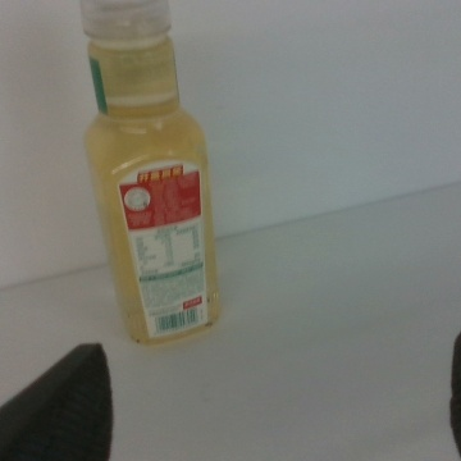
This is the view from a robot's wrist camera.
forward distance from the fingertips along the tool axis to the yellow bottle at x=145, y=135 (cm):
18.7
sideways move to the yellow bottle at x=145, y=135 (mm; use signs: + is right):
-64
